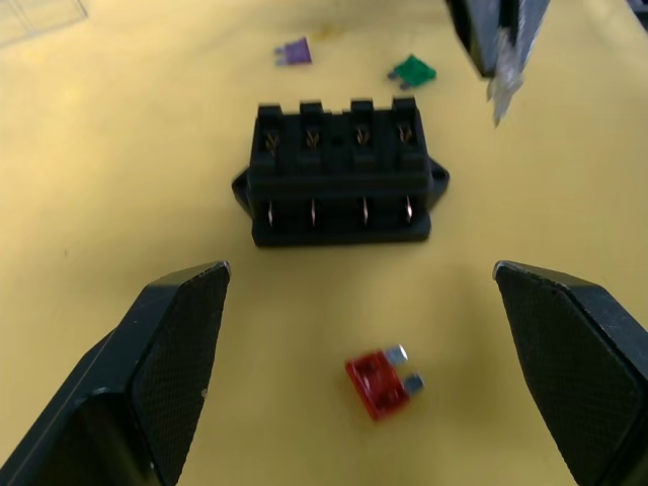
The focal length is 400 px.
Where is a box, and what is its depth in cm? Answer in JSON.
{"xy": [342, 180], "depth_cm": 13.1}
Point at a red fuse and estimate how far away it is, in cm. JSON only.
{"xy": [381, 383], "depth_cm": 11.1}
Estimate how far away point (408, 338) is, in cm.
12.1
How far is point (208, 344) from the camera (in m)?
0.09
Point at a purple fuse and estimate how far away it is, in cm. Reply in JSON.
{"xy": [295, 51], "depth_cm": 20.6}
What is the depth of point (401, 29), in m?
0.21
